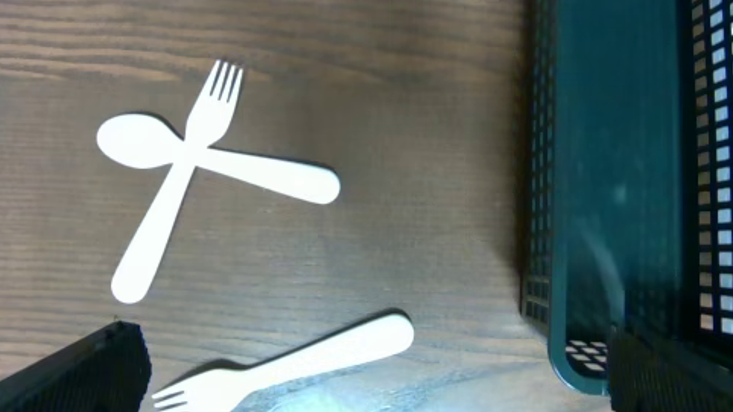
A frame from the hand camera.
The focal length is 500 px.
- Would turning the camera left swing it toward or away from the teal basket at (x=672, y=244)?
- Away from.
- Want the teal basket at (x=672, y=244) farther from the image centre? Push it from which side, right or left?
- Left.
